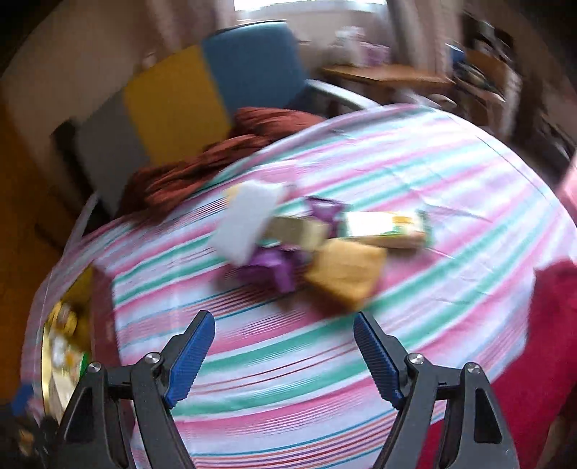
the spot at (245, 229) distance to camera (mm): 238
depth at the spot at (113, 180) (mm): 787
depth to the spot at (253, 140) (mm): 392
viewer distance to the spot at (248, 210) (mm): 245
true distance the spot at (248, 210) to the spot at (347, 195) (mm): 146
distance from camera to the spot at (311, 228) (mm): 214
